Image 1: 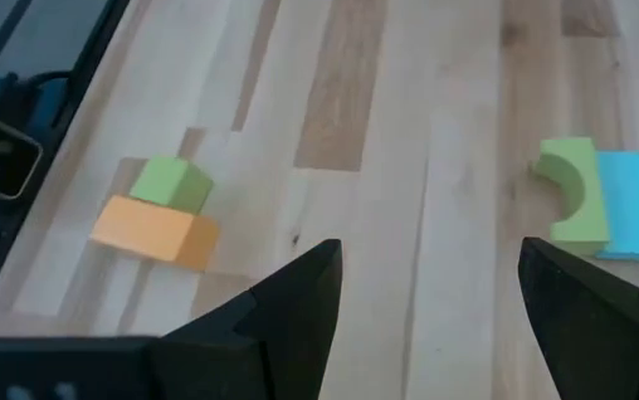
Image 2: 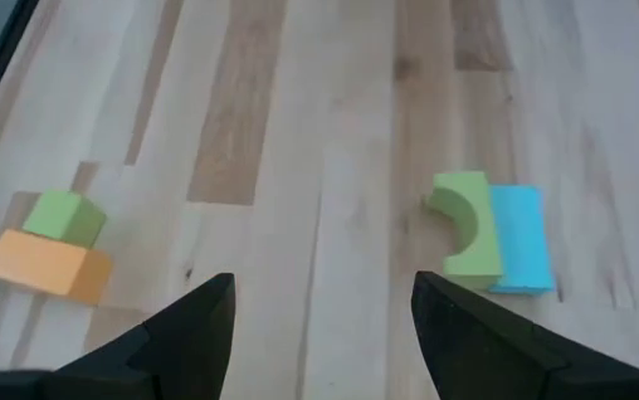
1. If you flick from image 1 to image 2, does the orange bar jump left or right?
Left
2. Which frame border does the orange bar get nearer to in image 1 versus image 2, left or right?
Right
